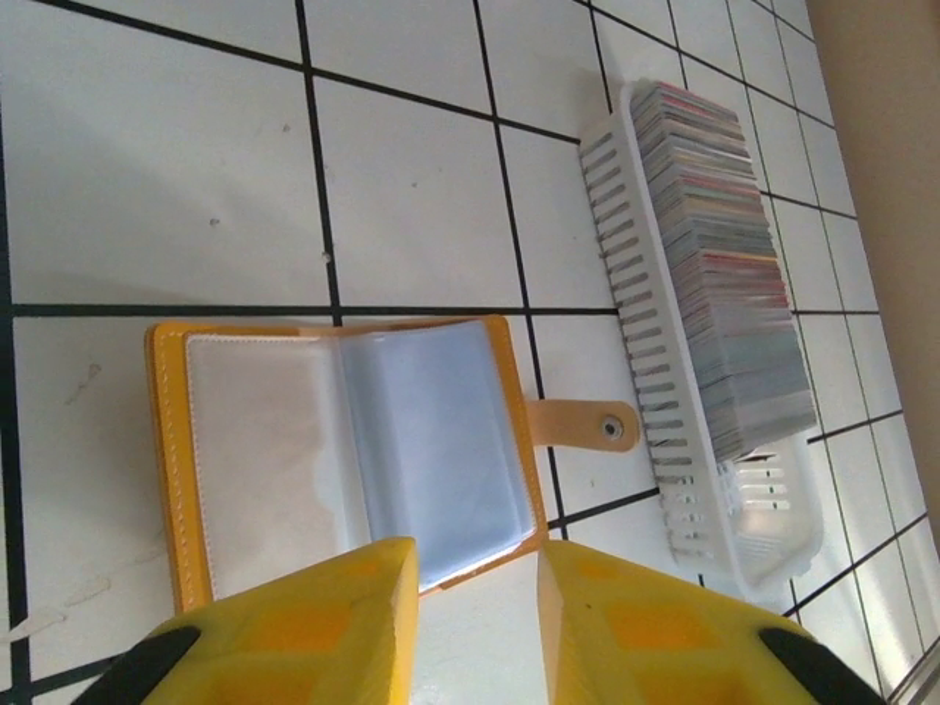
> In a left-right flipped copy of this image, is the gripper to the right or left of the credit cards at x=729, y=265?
right
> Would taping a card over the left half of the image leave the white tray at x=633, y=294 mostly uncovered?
yes
